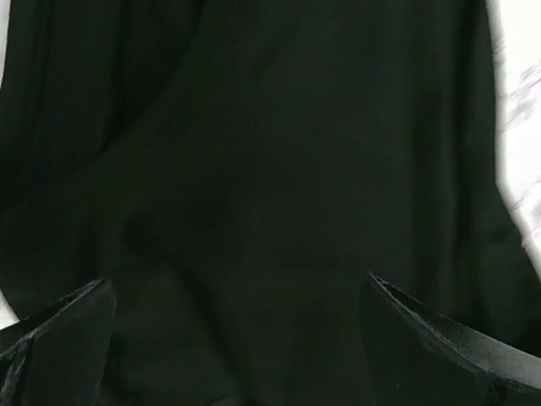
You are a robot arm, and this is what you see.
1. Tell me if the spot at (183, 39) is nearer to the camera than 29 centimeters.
yep
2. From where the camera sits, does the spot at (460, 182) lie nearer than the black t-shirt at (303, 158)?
nope
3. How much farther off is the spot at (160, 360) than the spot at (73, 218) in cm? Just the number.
3.3
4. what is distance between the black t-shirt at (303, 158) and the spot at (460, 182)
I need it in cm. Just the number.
10.5
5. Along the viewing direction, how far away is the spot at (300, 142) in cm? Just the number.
20.8
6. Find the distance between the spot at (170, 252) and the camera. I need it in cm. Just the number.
19.0
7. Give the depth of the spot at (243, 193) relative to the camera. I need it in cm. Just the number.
20.0
